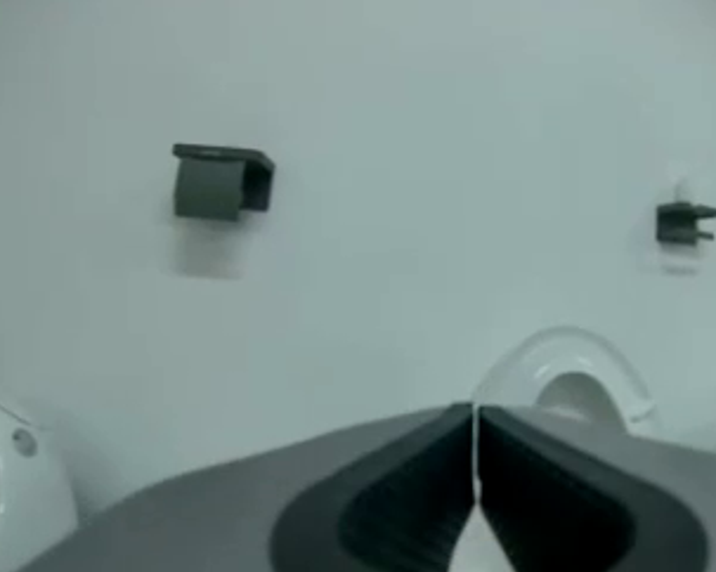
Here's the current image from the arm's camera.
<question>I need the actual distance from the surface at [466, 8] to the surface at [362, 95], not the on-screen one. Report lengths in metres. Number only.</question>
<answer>0.376</answer>
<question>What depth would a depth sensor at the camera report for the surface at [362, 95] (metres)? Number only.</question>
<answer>0.737</answer>
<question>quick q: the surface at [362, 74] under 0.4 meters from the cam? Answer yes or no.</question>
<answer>no</answer>
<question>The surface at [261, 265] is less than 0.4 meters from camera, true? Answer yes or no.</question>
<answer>no</answer>
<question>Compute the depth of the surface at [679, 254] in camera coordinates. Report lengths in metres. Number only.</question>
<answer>0.722</answer>
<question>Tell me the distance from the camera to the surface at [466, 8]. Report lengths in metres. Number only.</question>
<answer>0.717</answer>
